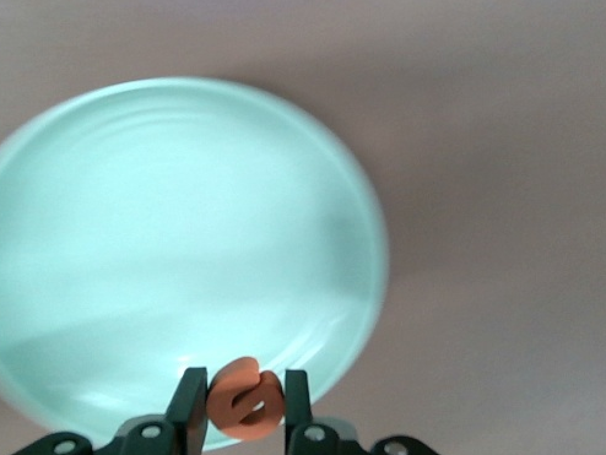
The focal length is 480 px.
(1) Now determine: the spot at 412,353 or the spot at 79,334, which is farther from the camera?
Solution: The spot at 412,353.
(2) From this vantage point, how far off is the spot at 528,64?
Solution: 24.6 cm.
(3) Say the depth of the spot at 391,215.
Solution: 26.1 cm.
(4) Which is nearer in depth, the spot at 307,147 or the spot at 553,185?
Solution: The spot at 307,147.
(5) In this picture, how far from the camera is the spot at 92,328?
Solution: 24.2 cm.
